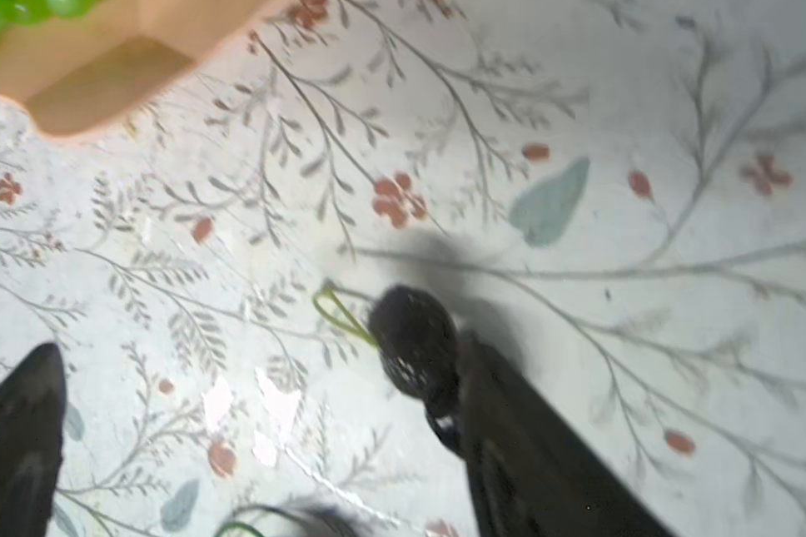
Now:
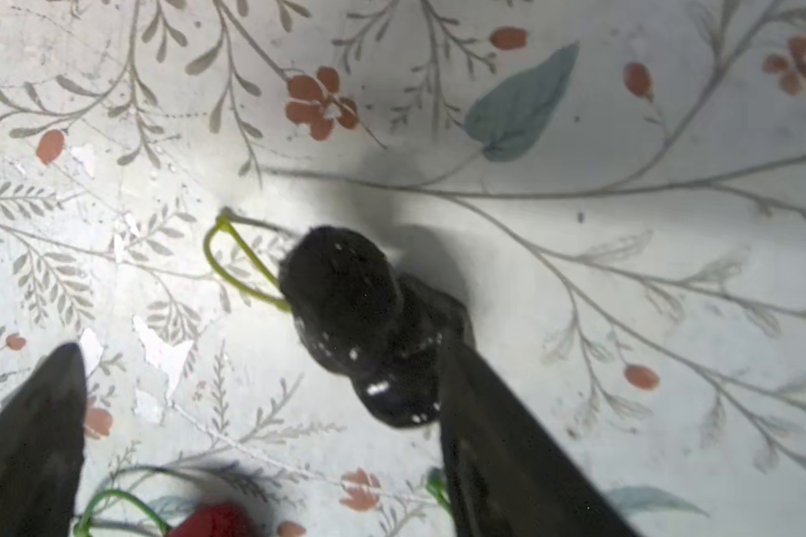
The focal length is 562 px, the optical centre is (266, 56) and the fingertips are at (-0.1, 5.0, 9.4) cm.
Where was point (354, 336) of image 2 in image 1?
[423, 364]
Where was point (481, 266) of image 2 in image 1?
[531, 335]
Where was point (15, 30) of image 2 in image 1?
[183, 144]
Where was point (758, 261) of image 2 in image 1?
[766, 337]
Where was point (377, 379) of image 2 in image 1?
[444, 411]
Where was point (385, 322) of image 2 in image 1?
[447, 356]
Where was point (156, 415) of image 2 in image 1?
[271, 457]
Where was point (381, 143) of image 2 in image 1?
[445, 231]
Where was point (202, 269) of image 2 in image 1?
[309, 329]
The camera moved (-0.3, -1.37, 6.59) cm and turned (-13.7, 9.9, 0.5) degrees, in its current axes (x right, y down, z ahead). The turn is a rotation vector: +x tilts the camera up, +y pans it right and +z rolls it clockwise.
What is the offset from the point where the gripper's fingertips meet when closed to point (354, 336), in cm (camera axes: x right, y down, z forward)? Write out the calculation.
Match in image 1: (423, 364)
Lens distortion: small
Corrected for the turn = (423, 364) rotated by (13.7, -9.9, -0.5) degrees = (314, 199)
Shift in y = 199 − 336 = -137 px
Pixels from centre = 199 − 56 = 143 px
Depth = (focal length × move down − pixels from centre × move ahead) ÷ shift = (562 × (-1.37) − 143 × 6.59) ÷ (-137) = (-769.94 − 942.37) ÷ (-137) = -1712.31 ÷ (-137) = 12.5 cm
Right of the camera ≈ 2.0 cm
Down from the camera ≈ 5.9 cm
Offset = (right, down, depth) − fingertips = (2.0, 5.9, 12.5) − (-0.1, 5.0, 9.4) = (2.1, 0.9, 3.1) cm
Would closing now pinch that exact spot? no
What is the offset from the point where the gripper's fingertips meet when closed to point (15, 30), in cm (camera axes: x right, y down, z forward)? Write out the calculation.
Match in image 1: (183, 144)
Lens distortion: small
Corrected for the turn = (183, 144) rotated by (13.7, -9.9, -0.5) degrees = (81, 10)
Shift in x = 81 − 15 = 66 px
Pixels from centre = 81 − 266 = -185 px
Depth = (focal length × move right − pixels from centre × move ahead) ÷ shift = (562 × (-0.3) − (-185) × 6.59) ÷ 66 = (-168.6 − (-1219.15)) ÷ 66 = 1050.55 ÷ 66 = 15.9 cm
Right of the camera = (x − centre x) × depth ÷ focal length = (15 − 266) × 15.9 ÷ 562 = -7.1 cm
Down from the camera = (y − centre y) × depth ÷ focal length = (30 − 56) × 15.9 ÷ 562 = -0.7 cm
Offset = (right, down, depth) − fingertips = (-7.1, -0.7, 15.9) − (-0.1, 5.0, 9.4) = (-7.0, -5.7, 6.5) cm
Would closing now pinch that exact spot? no
